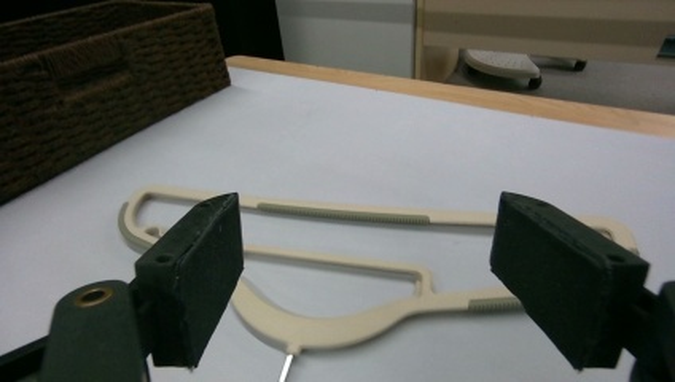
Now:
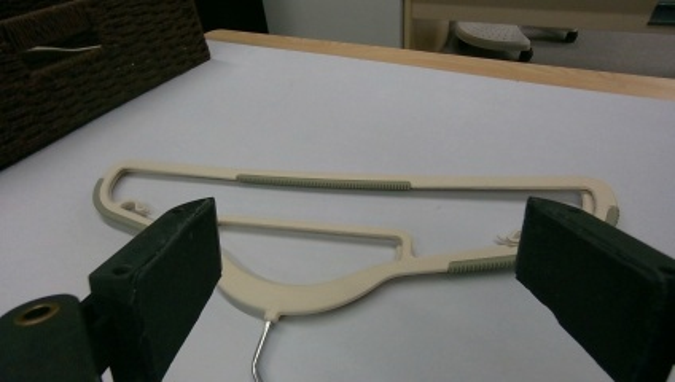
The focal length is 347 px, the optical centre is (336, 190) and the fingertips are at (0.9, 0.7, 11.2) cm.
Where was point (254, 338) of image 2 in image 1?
[276, 371]
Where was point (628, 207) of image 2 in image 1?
[646, 249]
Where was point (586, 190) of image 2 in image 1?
[604, 230]
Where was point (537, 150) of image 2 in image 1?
[553, 187]
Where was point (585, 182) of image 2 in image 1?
[602, 222]
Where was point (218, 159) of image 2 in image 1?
[239, 187]
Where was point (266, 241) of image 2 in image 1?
[287, 271]
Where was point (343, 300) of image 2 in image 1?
[364, 335]
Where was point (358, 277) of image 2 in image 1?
[379, 312]
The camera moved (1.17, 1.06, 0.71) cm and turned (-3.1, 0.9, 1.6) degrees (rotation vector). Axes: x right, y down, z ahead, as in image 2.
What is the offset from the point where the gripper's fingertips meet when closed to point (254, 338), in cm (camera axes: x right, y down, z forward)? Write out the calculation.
Same point in image 1: (276, 371)
Lens distortion: small
With the camera's turn undone = (276, 371) rotated by (3.1, -0.9, -1.6) degrees = (277, 350)
Parallax in x = 277 − 254 = 23 px
Pixels from centre = 277 − 336 = -59 px
Depth = (focal length × move right − pixels from centre × move ahead) ÷ parallax = (347 × 1.17 − (-59) × 0.71) ÷ 23 = (405.99 − (-41.89)) ÷ 23 = 447.88 ÷ 23 = 19.5 cm
Right of the camera = (x − centre x) × depth ÷ focal length = (254 − 336) × 19.5 ÷ 347 = -4.6 cm
Down from the camera = (y − centre y) × depth ÷ focal length = (338 − 190) × 19.5 ÷ 347 = 8.3 cm
Offset = (right, down, depth) − fingertips = (-4.6, 8.3, 19.5) − (0.9, 0.7, 11.2) = (-5.5, 7.6, 8.3) cm
Between the fingers? no
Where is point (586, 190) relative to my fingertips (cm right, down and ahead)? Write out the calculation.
Same point in image 1: (604, 230)
Lens distortion: small, but the point shifts too little to triangulate reliably
Depth by eye ≈ 24.4 cm
Right of the camera = (x − centre x) × depth ÷ focal length = (586 − 336) × 24.4 ÷ 347 = 17.6 cm
Down from the camera = (y − centre y) × depth ÷ focal length = (190 − 190) × 24.4 ÷ 347 = 0.0 cm
Offset = (right, down, depth) − fingertips = (17.6, 0.0, 24.4) − (0.9, 0.7, 11.2) = (16.7, -0.7, 13.2) cm
Between the fingers? no
